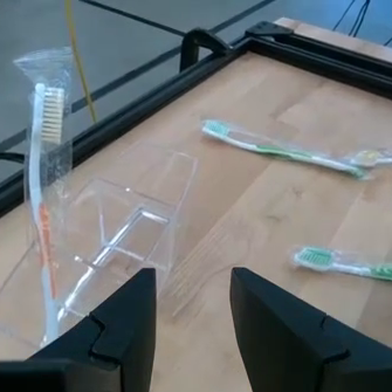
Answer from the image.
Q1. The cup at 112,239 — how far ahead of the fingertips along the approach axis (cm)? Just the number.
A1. 21.4

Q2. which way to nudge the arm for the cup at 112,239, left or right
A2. left

